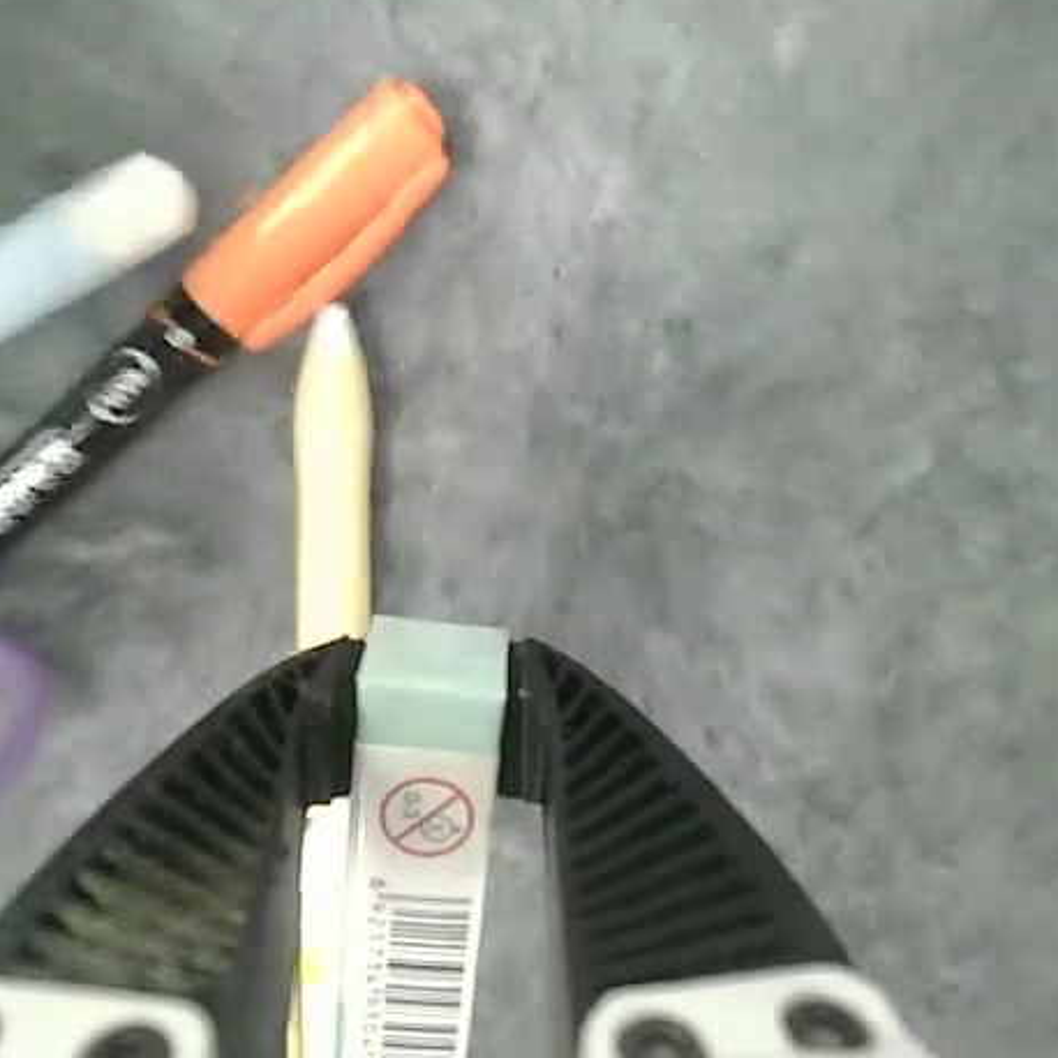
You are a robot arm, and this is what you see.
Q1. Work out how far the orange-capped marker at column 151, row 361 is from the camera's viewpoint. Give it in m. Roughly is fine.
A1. 0.14 m

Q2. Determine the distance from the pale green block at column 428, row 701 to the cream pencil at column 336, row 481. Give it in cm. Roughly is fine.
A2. 4 cm

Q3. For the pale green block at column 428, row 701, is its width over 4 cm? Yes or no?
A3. No

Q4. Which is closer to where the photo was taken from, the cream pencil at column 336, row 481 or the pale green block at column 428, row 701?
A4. The pale green block

